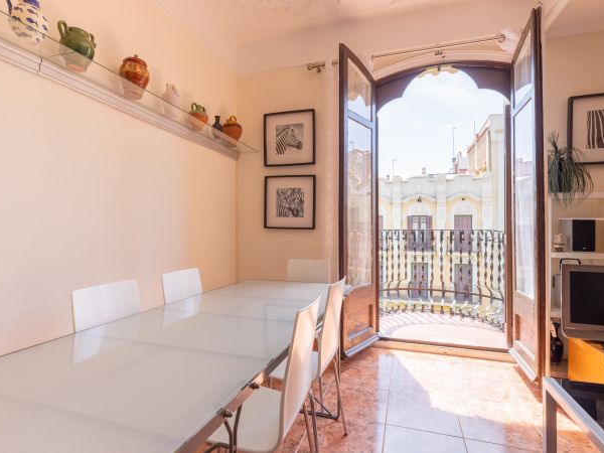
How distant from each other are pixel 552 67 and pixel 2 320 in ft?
13.4

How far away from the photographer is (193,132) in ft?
8.99

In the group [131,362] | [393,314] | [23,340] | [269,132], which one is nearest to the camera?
[131,362]

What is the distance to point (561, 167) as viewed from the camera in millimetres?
2496

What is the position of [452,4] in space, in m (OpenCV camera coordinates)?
(1.37, -2.02, 2.95)

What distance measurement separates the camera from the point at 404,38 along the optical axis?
3.09 m

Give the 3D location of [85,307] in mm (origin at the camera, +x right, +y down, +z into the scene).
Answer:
(-954, 356, 1405)

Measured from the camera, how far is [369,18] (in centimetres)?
316

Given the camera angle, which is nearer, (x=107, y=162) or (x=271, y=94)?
(x=107, y=162)

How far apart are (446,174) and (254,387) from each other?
10.8 meters

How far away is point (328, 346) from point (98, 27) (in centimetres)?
229

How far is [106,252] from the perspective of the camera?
2.00 metres

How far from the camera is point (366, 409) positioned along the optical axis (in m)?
2.14

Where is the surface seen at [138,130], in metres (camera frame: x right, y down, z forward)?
(-1.14, -0.67, 2.23)

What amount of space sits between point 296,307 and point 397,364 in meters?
1.52

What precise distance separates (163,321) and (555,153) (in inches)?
118

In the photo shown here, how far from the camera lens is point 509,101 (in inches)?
121

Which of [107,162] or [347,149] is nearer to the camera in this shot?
[107,162]

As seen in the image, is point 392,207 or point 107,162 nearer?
point 107,162

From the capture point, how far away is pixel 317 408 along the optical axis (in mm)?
2152

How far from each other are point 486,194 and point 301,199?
751 cm

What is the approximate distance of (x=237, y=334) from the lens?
1352mm

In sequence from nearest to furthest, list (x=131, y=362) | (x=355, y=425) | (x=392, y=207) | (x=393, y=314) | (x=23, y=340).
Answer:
1. (x=131, y=362)
2. (x=23, y=340)
3. (x=355, y=425)
4. (x=393, y=314)
5. (x=392, y=207)
